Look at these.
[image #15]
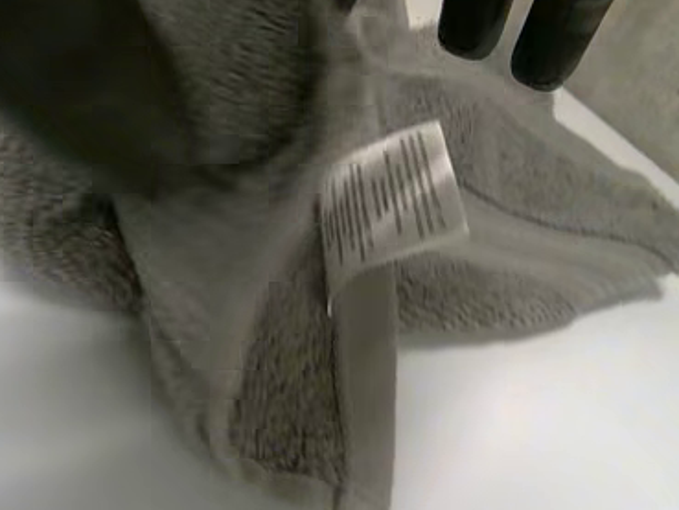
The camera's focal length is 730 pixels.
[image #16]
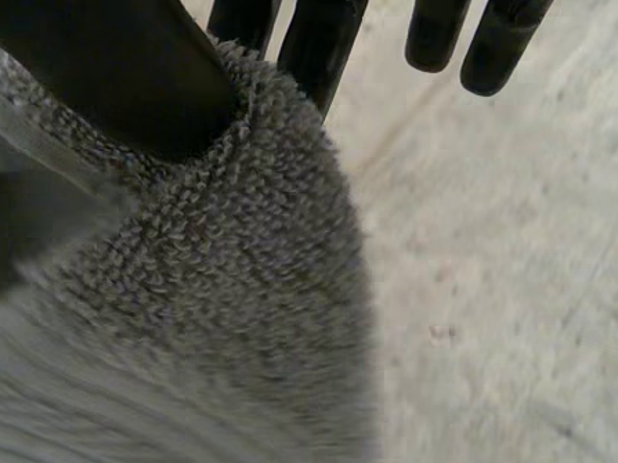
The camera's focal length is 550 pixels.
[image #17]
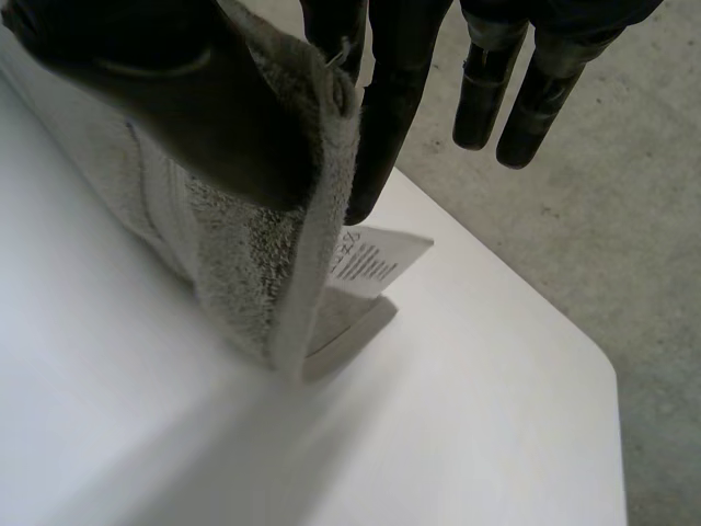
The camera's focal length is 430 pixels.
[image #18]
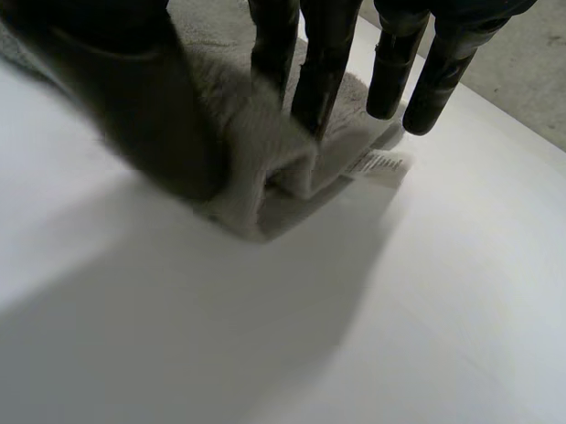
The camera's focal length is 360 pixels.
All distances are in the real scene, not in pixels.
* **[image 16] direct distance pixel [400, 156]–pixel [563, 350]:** 0.27 m.
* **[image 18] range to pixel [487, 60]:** 0.54 m.
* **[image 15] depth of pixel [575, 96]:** 0.68 m.
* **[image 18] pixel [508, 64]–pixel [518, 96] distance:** 0.05 m.
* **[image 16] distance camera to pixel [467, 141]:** 0.65 m.
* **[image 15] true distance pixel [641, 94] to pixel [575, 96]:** 0.06 m.
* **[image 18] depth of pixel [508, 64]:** 0.53 m.
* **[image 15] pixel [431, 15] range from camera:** 0.66 m.
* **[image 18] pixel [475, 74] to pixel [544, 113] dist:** 0.11 m.
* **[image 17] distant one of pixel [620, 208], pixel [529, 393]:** Pixel [620, 208].
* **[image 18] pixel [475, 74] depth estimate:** 0.56 m.
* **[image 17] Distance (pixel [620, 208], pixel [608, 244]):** 0.05 m.
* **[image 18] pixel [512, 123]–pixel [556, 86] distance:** 0.08 m.
